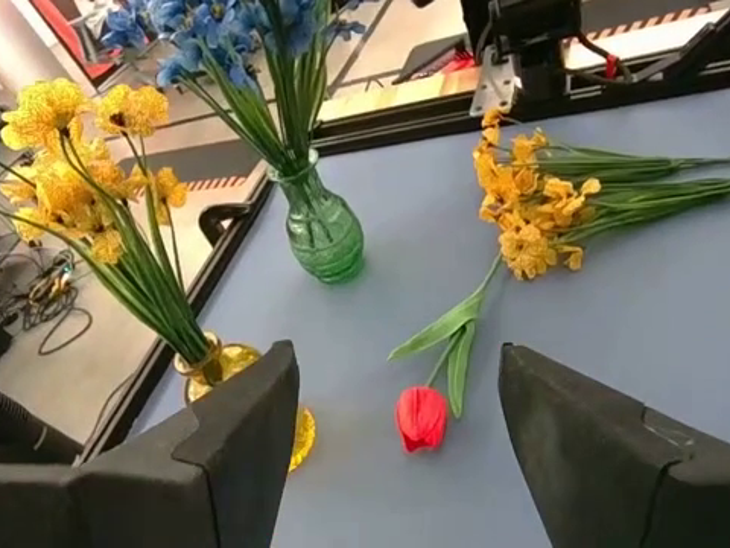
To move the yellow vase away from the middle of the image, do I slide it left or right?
left

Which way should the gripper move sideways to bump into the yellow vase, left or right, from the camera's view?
left

